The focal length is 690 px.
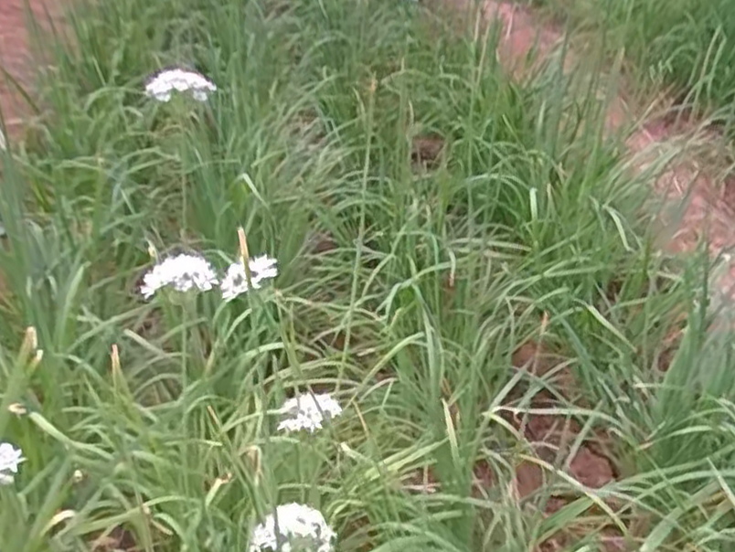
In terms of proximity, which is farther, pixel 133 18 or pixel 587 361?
pixel 133 18

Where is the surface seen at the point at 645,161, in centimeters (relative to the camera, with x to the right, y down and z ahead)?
(38.7, -16.0, 95.6)

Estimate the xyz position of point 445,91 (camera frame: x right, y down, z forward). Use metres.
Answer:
(0.134, -0.315, 1.175)

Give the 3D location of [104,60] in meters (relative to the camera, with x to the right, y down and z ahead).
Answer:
(-0.464, -0.380, 1.213)

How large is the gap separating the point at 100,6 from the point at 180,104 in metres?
0.48

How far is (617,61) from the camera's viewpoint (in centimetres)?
166.3

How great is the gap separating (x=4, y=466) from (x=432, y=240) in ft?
1.64

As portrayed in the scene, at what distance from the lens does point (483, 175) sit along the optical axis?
943 mm

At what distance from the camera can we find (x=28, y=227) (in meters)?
0.83

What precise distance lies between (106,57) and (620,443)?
102.5 centimetres

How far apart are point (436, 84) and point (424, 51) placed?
0.761 feet

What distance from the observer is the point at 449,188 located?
0.94m

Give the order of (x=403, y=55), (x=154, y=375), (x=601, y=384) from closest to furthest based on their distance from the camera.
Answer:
1. (x=154, y=375)
2. (x=601, y=384)
3. (x=403, y=55)

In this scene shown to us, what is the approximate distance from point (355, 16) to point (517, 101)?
54.8 cm

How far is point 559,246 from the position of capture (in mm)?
794

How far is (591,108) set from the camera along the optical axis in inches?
40.59

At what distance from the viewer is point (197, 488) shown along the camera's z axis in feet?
1.65

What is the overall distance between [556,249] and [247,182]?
36.4 centimetres

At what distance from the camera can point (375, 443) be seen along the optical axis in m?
0.69

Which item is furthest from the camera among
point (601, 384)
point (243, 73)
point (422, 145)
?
point (422, 145)

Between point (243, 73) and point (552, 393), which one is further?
point (243, 73)

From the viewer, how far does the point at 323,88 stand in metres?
1.15

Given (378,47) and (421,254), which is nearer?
(421,254)
